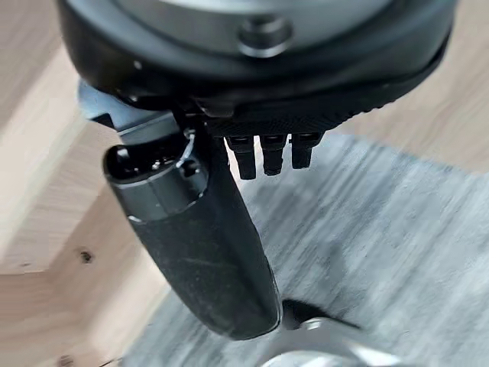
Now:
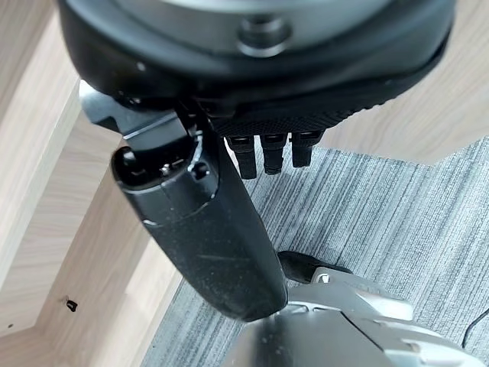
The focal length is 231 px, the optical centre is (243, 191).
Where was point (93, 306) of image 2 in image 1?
[108, 261]
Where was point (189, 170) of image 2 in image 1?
moved
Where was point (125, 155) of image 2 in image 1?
on the gripper
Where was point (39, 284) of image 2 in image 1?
[60, 229]
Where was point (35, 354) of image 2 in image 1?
[43, 297]
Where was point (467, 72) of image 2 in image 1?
out of view
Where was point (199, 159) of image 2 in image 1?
moved
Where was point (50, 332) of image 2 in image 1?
[60, 280]
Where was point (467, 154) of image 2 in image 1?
out of view
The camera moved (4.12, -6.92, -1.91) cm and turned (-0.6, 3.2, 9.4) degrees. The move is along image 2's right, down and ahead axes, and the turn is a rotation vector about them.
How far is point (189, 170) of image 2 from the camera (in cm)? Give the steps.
Match in image 1: it moved, so can't triangulate
Estimated depth ≈ 6.9 cm
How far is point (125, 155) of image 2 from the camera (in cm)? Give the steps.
Match in image 1: it moves with the camera, so can't triangulate
Estimated depth ≈ 7.5 cm
